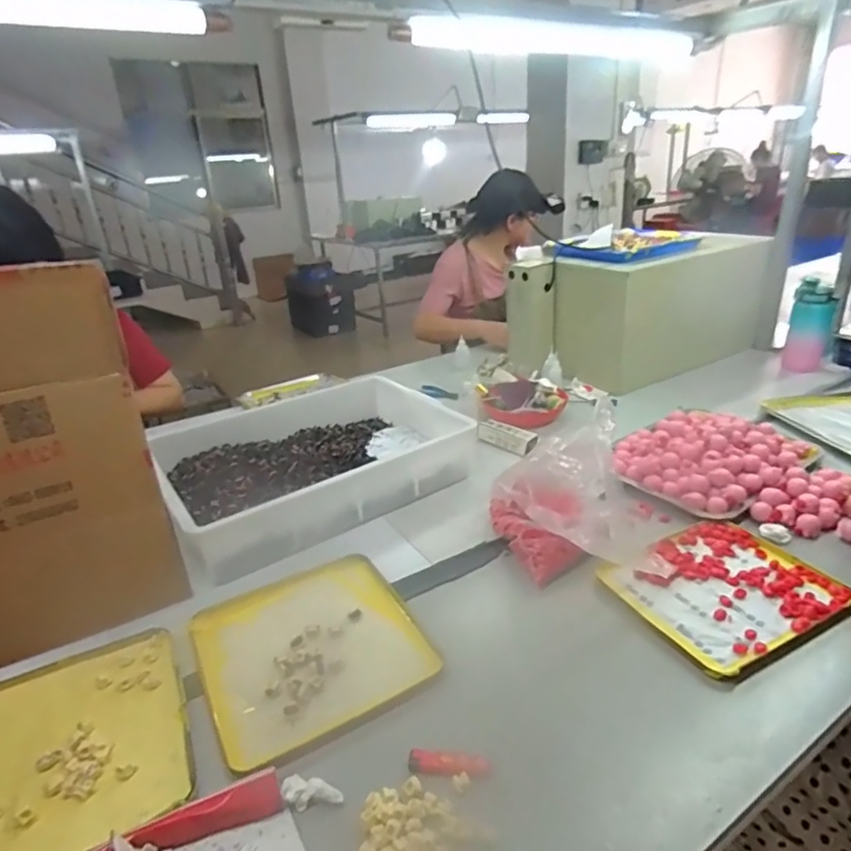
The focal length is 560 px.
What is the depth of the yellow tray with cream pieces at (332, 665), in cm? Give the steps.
Endpoints: (206, 700), (408, 609)
Actual size ≈ 26.2 cm
Apparent size = √((408 − 206)² + (700 − 609)²) = 222 px
Depth = focal length × actual size ÷ apparent size = 560 × 26.2 ÷ 222 = 66.1 cm
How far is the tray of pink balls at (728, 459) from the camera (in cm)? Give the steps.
Endpoints: (613, 457), (819, 452)
Actual size ≈ 35.4 cm
Apparent size = √((819 − 613)² + (457 − 452)²) = 206 px
Depth = focal length × actual size ÷ apparent size = 560 × 35.4 ÷ 206 = 96.2 cm
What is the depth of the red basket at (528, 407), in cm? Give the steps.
Endpoints: (480, 392), (562, 412)
Actual size ≈ 18.3 cm
Apparent size = √((562 − 480)² + (412 − 392)²) = 84 px
Depth = focal length × actual size ÷ apparent size = 560 × 18.3 ÷ 84 = 122.0 cm
